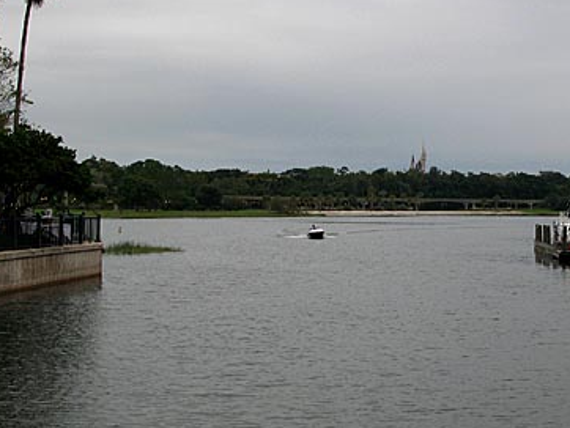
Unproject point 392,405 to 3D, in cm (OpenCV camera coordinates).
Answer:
(186, 329, 1959)

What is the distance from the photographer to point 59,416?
19.0 metres

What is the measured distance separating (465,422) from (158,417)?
495cm

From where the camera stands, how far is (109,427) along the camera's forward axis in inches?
710

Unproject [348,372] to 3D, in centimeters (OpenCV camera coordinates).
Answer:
(132, 324, 2343)

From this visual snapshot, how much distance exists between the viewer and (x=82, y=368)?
24.0m

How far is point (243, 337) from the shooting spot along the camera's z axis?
97.3 ft

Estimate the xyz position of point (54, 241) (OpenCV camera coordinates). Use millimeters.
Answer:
(-9105, 1077, 46278)

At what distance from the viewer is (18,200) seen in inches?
1991

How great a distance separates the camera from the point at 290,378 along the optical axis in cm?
2274

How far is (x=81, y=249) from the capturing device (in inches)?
1887

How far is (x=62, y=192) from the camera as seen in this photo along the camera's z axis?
5196 cm

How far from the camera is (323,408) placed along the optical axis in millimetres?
19412
